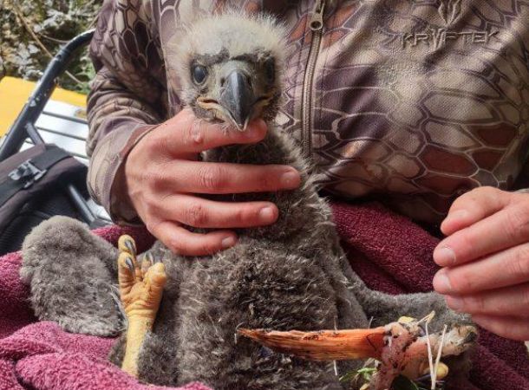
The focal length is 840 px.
Operator: How much jaw opening does the bag buckle at 27,173 require? Use a full sentence.
Robot: Edge to edge, the bag buckle at 27,173 spans 31 mm.
Operator: the depth at the bag buckle at 27,173? Use a full sentence.
Robot: The bag buckle at 27,173 appears at a camera distance of 961 mm.
